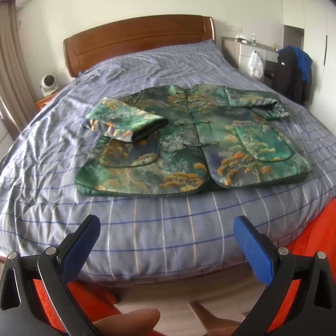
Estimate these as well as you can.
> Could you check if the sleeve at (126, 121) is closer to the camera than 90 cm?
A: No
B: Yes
B: Yes
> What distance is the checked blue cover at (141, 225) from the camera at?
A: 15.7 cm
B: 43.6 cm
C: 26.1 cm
C: 26.1 cm
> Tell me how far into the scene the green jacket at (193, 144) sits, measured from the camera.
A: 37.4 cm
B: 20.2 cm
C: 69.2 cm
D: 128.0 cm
A: 37.4 cm
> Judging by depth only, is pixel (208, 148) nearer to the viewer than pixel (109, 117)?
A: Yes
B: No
A: Yes
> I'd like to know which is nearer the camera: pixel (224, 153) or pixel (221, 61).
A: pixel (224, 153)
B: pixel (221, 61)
A: pixel (224, 153)
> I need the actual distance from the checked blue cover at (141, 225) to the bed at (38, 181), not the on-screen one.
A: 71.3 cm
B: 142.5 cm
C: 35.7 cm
C: 35.7 cm
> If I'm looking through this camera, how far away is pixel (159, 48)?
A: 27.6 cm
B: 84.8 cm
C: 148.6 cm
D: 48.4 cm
C: 148.6 cm
